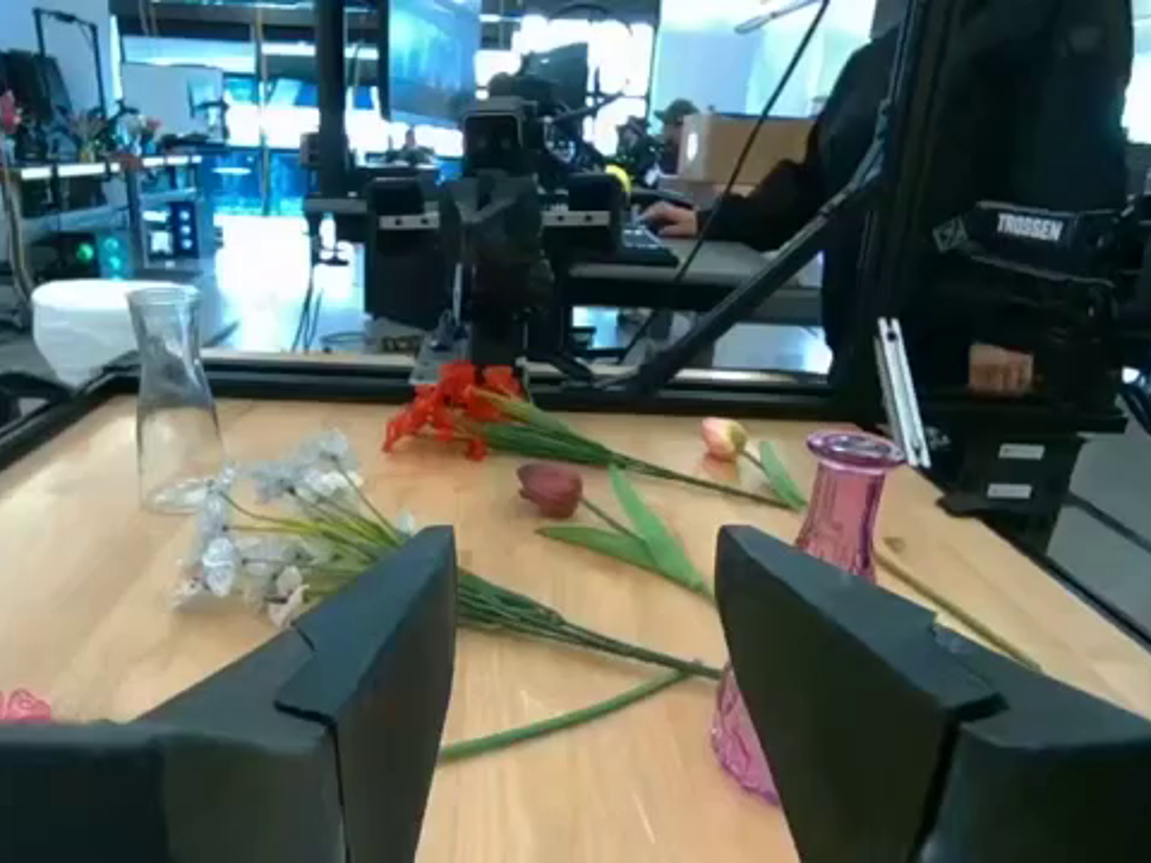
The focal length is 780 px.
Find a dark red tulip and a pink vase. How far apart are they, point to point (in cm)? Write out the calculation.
Dark red tulip: at (550, 480), depth ~ 55.2 cm
Pink vase: at (859, 456), depth ~ 26.7 cm
Offset in the image plane ~ 9.7 cm
Depth offset = 55.2 - 26.7 = 28.5 cm
Straight-line distance = sqrt(offset in the image plane**2 + depth offset**2) = sqrt(9.7**2 + 28.5**2) = 30.1 cm
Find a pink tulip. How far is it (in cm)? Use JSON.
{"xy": [727, 435], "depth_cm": 66.9}
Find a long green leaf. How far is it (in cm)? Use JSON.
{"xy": [667, 552], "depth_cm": 50.8}
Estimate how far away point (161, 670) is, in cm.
37.6
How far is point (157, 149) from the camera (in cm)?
408.6
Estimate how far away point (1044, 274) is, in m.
0.806
